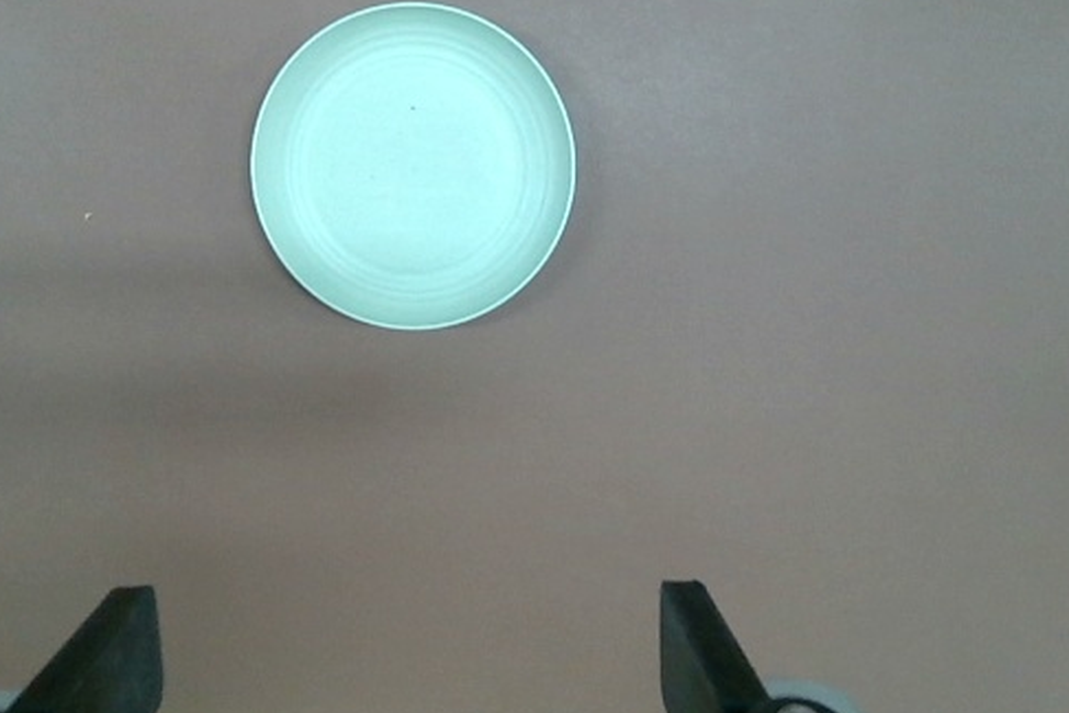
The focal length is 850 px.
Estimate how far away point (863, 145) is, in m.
0.614
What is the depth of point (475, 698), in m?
0.680
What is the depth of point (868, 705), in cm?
68.3
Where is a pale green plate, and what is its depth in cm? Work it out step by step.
Pixel: (413, 139)
Endpoints: (251, 165), (574, 165)
Apparent span = 574 - 251 = 323 px
True span ≈ 22.7 cm
Distance = focal length * true span / apparent span = 850 * 22.7 / 323 = 59.7 cm
